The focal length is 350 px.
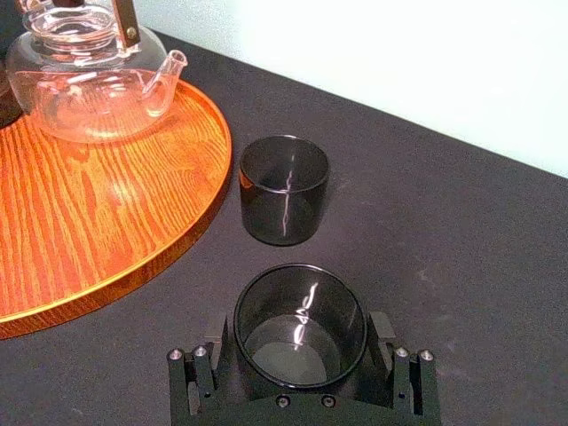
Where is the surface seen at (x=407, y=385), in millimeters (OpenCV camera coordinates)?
(50, 69, 143)

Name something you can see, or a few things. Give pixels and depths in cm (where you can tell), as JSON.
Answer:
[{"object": "round wooden tray", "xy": [81, 231], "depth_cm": 26.3}, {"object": "dark smoked glass", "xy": [299, 356]}]

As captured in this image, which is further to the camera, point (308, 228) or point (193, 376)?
point (308, 228)

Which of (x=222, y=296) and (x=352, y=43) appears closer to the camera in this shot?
(x=222, y=296)

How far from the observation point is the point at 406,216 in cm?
29.9

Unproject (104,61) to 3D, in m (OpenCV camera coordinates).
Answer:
(-0.154, -0.133, 0.293)

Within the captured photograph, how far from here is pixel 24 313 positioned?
19.9 cm

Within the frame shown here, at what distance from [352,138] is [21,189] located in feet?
1.02

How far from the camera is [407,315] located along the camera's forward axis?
0.23m

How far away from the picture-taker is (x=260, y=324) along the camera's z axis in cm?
20.5

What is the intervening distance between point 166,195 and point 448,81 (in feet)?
1.01

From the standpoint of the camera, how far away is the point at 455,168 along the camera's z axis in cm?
35.0

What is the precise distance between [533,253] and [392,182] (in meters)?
0.13

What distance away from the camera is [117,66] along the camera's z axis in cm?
29.7

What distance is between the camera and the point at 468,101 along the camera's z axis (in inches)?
14.43

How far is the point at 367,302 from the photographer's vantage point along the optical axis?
0.24m

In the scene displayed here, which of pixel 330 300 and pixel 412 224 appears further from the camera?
pixel 412 224

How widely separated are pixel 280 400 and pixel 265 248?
14.9 centimetres
